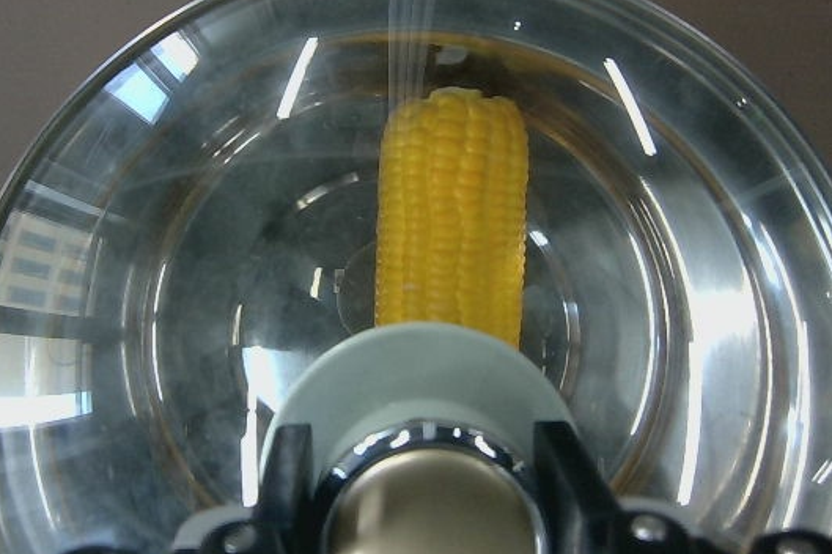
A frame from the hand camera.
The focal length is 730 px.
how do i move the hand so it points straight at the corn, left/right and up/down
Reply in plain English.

1.4 cm to the right and 5.5 cm up, roughly.

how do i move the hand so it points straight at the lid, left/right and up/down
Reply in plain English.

7.7 cm to the left and 3.1 cm up, roughly.

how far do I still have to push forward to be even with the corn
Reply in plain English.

6.9 cm.

